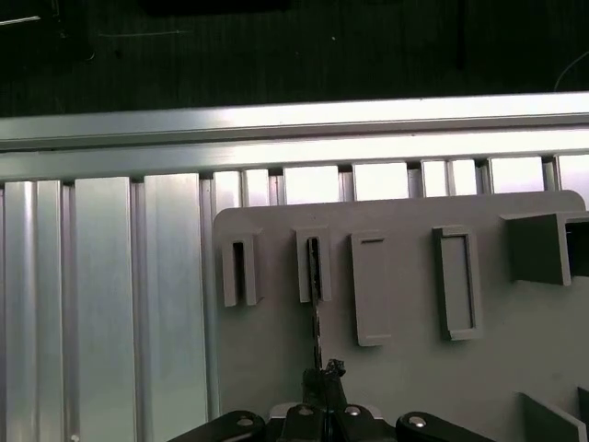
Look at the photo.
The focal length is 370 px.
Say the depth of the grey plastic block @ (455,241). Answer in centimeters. ~19.1 centimeters.
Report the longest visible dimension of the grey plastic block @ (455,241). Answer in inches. ~2.3 inches.
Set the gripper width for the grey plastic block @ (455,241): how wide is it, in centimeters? ~2.1 centimeters.
